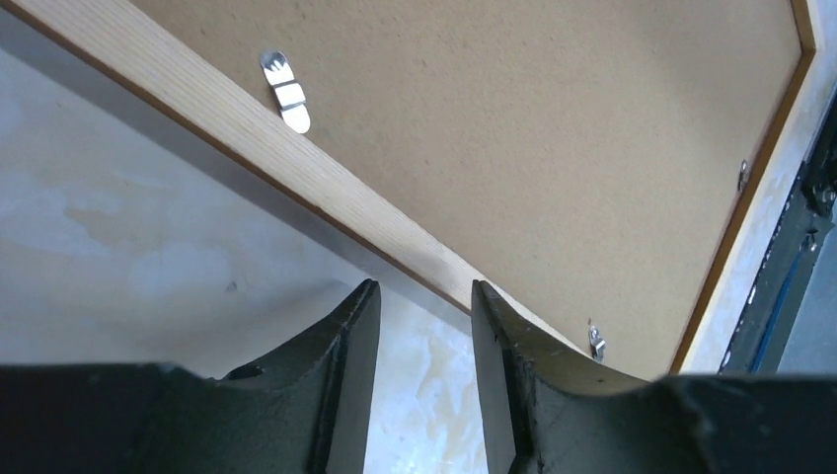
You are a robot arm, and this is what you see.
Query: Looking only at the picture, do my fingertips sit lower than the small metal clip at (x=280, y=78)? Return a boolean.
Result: True.
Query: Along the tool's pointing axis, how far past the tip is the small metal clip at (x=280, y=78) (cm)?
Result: 3.1 cm more.
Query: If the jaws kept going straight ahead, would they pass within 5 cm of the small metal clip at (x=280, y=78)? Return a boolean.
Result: false
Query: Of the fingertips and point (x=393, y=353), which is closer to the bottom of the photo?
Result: Point (x=393, y=353) is closer to the bottom edge than the fingertips.
